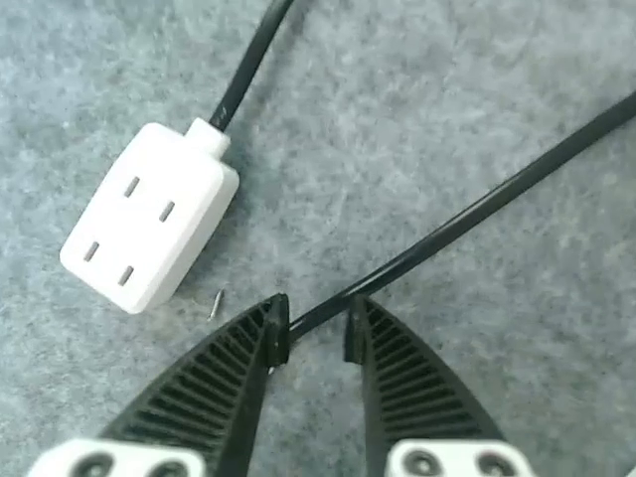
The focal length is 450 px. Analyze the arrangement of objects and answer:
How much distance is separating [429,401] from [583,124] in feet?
0.296

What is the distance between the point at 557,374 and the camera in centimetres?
12.7

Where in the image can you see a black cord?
(477,210)

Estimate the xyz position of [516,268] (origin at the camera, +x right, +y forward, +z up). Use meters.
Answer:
(0.054, 0.128, -0.009)

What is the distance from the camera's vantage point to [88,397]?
0.147 m

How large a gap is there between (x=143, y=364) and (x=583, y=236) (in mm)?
138

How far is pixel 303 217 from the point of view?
137mm

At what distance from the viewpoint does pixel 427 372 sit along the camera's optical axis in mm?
98

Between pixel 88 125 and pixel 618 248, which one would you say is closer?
pixel 618 248

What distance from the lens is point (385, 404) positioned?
0.088 m

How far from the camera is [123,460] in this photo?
0.071 meters

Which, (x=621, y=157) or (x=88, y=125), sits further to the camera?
(x=88, y=125)

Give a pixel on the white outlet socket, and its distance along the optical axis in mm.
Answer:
(149,229), 123 mm

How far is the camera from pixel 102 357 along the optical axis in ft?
0.481

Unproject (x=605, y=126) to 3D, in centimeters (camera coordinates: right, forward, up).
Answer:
(7.7, 12.4, 3.1)

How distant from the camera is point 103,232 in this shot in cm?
12.5

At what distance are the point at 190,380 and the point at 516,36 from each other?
0.125m

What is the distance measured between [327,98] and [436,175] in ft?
0.132
